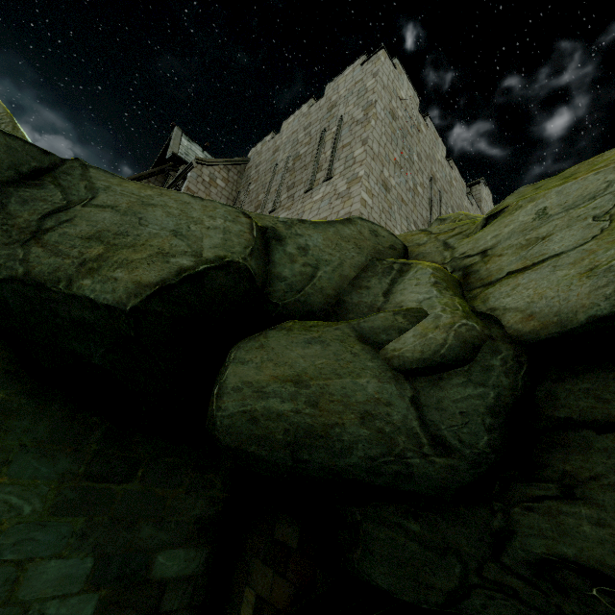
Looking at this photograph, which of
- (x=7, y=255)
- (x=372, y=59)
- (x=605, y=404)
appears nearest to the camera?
(x=605, y=404)

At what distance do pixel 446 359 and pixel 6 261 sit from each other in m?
4.76

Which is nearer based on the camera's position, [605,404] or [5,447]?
[605,404]

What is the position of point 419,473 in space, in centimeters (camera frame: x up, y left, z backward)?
(-174, -117, -322)

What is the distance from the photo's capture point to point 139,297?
327 cm

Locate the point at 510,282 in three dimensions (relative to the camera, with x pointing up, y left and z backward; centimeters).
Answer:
(28, -235, -356)

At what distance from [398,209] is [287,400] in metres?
9.71

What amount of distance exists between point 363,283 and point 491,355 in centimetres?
190

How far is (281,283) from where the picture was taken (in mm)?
4324

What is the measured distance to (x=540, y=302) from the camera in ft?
10.2

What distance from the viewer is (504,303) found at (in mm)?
3480

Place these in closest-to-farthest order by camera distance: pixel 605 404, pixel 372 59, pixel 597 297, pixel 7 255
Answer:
pixel 597 297
pixel 605 404
pixel 7 255
pixel 372 59

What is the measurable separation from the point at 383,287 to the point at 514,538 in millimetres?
3146

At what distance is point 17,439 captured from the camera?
4.11 meters

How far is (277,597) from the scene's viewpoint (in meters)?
4.90

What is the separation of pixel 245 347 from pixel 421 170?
1333 cm

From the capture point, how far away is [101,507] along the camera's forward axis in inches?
182

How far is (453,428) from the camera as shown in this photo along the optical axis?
3.27 m

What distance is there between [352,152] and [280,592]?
1194 centimetres

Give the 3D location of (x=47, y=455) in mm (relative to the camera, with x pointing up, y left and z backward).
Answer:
(-2073, 3629, -4293)

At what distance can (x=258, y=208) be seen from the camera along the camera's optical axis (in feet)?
48.5

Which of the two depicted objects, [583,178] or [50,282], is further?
[583,178]

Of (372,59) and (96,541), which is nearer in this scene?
(96,541)
